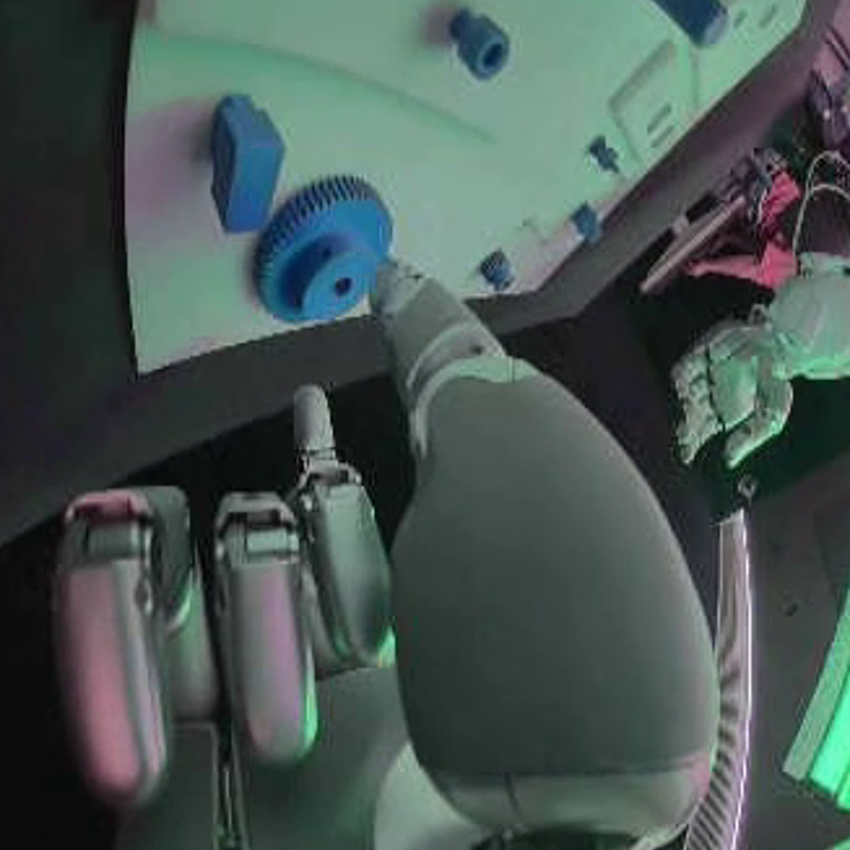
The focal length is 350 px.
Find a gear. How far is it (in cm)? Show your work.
Position in the image: (326, 250)
Edges: (265, 309), (377, 197)
Size in the image = sqrt((377 - 265)**2 + (309 - 197)**2) = 158 px
True size ~ 5.7 cm
Depth = focal length * true size / size in the image = 350 * 5.7 / 158 = 12.6 cm
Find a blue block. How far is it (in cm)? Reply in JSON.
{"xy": [245, 154], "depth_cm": 6.2}
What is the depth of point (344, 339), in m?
0.230
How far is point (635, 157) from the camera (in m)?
0.212
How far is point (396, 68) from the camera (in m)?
0.076
